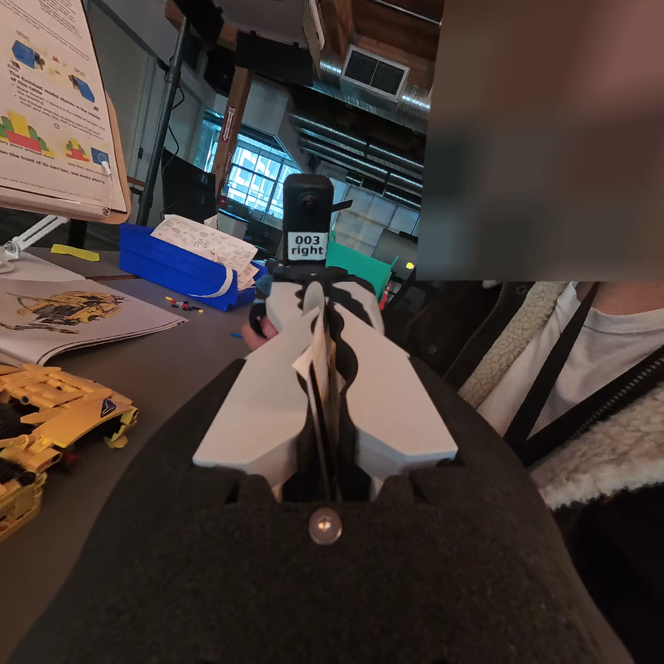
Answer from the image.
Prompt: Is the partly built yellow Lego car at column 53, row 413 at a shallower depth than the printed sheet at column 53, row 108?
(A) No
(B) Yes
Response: B

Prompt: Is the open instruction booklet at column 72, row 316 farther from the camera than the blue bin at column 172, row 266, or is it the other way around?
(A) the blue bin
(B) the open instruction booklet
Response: A

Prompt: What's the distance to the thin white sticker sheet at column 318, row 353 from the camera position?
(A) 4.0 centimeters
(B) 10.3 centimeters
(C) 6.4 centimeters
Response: B

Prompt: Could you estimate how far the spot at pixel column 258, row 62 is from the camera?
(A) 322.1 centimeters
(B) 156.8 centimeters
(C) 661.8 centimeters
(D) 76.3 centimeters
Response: D

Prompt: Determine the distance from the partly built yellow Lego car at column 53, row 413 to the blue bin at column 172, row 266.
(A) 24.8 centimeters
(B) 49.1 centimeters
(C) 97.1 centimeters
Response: B

